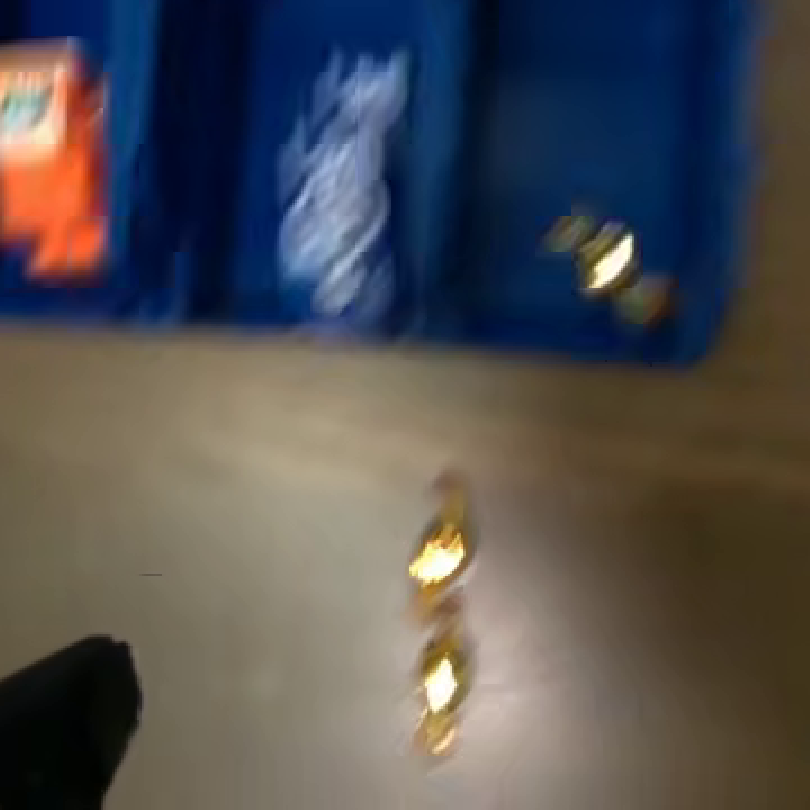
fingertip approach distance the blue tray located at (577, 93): 27.1 cm
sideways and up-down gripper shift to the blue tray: right: 3.0 cm, then up: 4.5 cm
